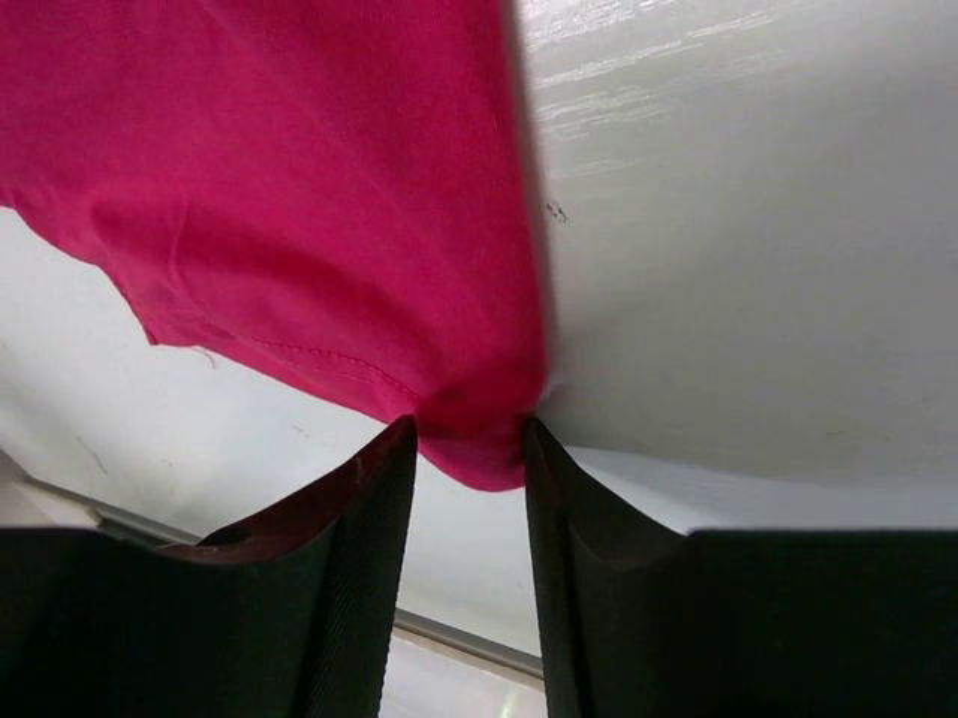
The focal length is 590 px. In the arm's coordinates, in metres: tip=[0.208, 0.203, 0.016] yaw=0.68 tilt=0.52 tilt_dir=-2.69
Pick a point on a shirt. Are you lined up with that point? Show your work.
Shirt: at (300, 196)
Where the gripper would land: (472, 426)
Gap right in the picture ≈ -0.044 m
Gap up in the picture ≈ 0.052 m
Picture right, in the arm's axes = (cos(yaw), sin(yaw)) = (cos(0.68), sin(0.68)) = (0.778, 0.629)
Picture up, in the arm's axes = (-sin(yaw), cos(yaw)) = (-0.629, 0.778)
Move = gap right × picture right + gap up × picture up = -0.044 × (0.778, 0.629) + 0.052 × (-0.629, 0.778) = (-0.067, 0.013) m
New position = tip + move = (0.208, 0.203) + (-0.067, 0.013) = (0.141, 0.216) m
Length of the move = √((-0.067)² + 0.013²) = 0.068 m
Lined up (within 0.02 m)? 0.068 ≥ 0.02, so no
